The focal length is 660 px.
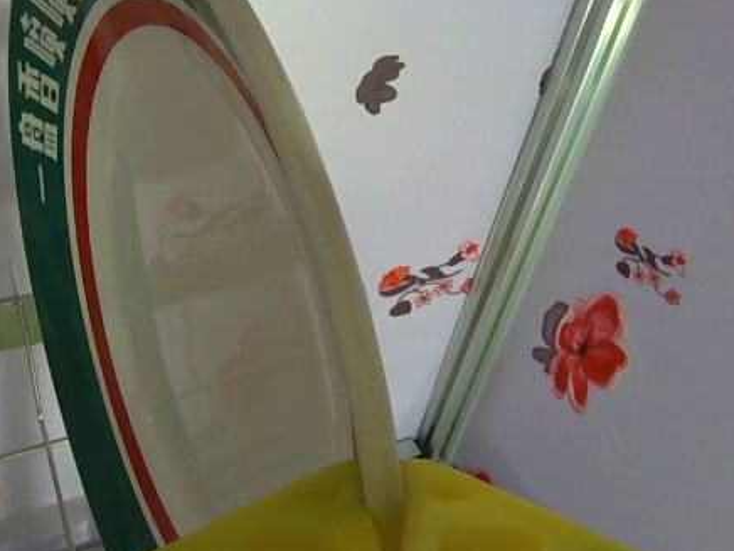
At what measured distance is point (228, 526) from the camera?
0.07 meters

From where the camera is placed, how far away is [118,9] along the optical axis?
0.14 meters

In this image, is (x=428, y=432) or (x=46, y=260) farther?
(x=428, y=432)

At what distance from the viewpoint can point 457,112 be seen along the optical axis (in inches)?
18.88

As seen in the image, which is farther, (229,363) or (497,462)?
(497,462)

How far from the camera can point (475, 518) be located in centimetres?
7.5

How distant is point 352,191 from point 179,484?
309 millimetres

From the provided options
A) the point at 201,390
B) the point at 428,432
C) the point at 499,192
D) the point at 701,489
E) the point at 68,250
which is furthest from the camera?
the point at 428,432

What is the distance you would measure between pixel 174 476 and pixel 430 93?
0.33m

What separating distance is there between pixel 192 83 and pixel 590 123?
1.405 feet

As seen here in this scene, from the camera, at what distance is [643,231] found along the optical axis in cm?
49.0

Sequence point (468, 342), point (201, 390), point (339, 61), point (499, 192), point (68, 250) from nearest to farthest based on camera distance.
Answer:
point (201, 390), point (68, 250), point (339, 61), point (499, 192), point (468, 342)

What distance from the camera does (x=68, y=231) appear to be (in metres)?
0.20

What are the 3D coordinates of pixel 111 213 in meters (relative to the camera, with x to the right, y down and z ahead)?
(-0.074, -0.018, 0.190)

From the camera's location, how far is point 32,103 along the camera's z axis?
18.7 cm

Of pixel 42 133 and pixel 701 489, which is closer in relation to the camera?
pixel 42 133

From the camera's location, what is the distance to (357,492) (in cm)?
8.2

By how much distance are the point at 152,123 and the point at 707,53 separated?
15.65 inches

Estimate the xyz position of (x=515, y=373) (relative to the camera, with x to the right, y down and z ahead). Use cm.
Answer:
(14.6, 9.5, 64.4)

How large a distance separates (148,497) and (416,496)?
0.509 feet

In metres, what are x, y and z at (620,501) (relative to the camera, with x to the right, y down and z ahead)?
(0.213, 0.190, 0.556)

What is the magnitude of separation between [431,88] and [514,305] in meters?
0.25

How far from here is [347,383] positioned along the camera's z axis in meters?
0.08
